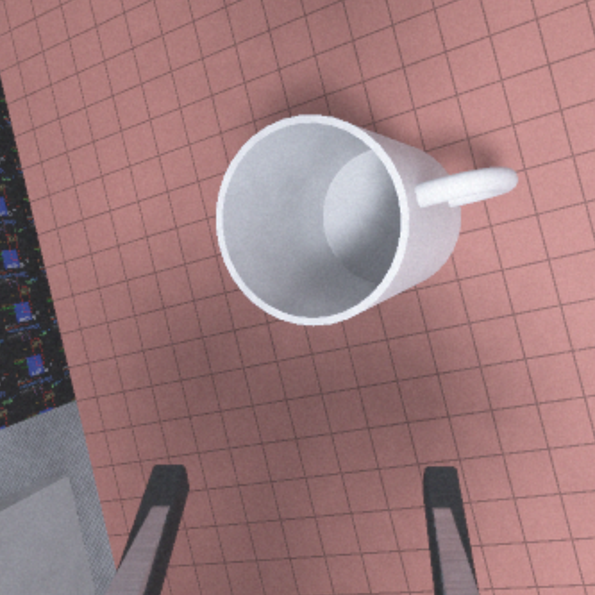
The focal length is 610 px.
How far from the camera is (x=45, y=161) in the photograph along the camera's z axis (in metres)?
0.440

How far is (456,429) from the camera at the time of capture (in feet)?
1.114

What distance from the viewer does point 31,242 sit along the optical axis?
1616 mm

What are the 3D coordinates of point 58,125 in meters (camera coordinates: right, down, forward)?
(-0.167, -0.121, 0.431)

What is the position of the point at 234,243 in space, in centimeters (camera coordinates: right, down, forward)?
(-2.6, -2.3, 26.2)

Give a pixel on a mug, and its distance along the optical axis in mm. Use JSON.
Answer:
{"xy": [338, 217], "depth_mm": 347}

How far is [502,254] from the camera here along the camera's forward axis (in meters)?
0.314

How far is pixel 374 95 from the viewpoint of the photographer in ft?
1.088

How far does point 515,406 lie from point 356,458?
0.328 ft

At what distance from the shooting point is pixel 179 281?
15.95 inches

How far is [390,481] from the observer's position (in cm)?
36.1

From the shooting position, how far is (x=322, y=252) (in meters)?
0.339
